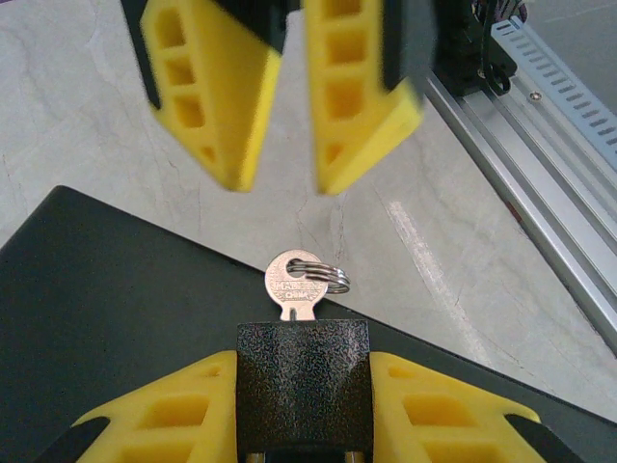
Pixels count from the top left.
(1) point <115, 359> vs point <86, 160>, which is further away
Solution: Point <86, 160>.
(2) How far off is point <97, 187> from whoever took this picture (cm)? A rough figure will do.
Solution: Around 33 cm.
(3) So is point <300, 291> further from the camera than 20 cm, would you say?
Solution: Nope.
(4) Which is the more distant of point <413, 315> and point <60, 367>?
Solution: Point <413, 315>.
